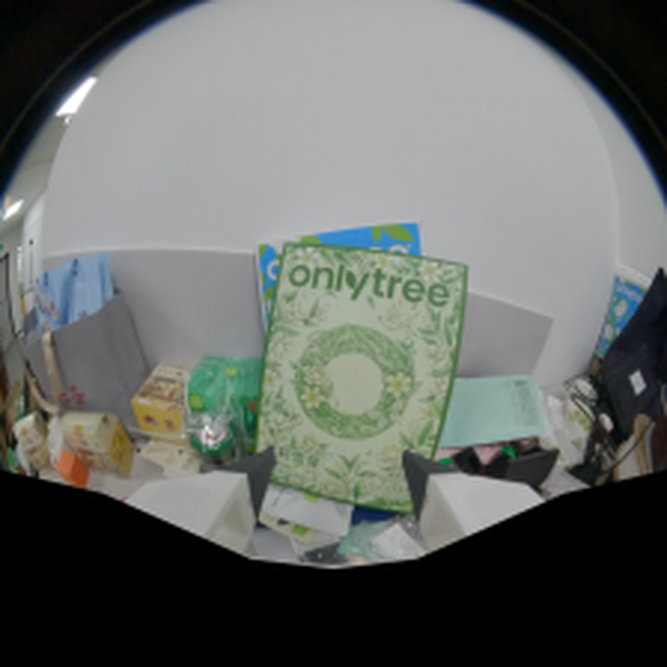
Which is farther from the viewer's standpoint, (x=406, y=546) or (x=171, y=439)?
(x=171, y=439)

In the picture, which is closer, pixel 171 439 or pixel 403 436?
pixel 403 436

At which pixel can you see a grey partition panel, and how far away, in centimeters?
(180, 305), 34.0 centimeters

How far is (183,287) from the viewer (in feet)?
1.080

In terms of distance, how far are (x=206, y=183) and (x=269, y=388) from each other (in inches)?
11.20

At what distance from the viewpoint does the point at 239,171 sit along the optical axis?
0.905 feet

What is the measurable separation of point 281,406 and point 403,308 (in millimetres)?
170

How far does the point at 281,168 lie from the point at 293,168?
0.051 feet

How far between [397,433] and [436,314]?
13.0 centimetres

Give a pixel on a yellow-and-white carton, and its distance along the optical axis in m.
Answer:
(162, 403), 0.303 m

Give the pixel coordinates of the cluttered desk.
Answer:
[492, 498]

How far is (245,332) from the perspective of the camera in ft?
1.213

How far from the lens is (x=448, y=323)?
247mm

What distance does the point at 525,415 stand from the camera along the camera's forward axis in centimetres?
31.6

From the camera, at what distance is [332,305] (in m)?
0.271

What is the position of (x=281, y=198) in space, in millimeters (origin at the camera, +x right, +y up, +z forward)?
(-68, 179, 300)

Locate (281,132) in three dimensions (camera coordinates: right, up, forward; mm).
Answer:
(-68, 266, 257)

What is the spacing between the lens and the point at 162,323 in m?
0.349

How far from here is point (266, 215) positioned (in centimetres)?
30.9

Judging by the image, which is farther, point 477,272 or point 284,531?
point 477,272
